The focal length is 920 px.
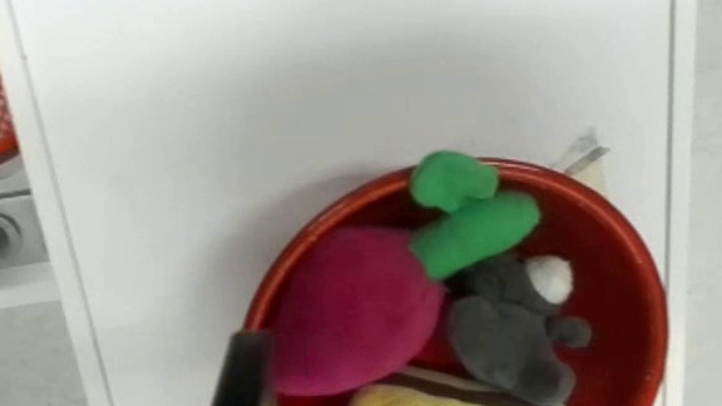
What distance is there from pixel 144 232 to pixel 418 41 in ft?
0.412

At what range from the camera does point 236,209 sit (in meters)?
0.354

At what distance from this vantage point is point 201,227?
354 mm

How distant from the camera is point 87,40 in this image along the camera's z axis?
326 mm

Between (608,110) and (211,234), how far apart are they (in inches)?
6.38

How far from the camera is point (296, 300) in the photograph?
0.313 m

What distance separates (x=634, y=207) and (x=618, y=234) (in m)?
0.058

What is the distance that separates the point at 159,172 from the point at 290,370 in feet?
0.295

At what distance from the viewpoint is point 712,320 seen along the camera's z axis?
140.6 cm

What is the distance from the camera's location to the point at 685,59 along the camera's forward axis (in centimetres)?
35.6

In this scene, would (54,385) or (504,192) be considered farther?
(54,385)

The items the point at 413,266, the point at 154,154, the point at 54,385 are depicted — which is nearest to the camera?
the point at 413,266

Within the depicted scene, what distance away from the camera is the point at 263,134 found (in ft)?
1.137

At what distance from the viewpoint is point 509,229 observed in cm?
31.7

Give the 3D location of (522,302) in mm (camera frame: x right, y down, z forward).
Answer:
(60, 37, 341)

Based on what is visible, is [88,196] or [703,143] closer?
[88,196]

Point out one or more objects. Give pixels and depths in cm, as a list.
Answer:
- glossy red bowl (622, 355): 34.9 cm
- grey plush (509, 347): 32.9 cm
- tulip plush toy (359, 308): 31.1 cm

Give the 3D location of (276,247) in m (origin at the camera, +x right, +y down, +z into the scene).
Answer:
(-0.033, 0.018, 0.361)
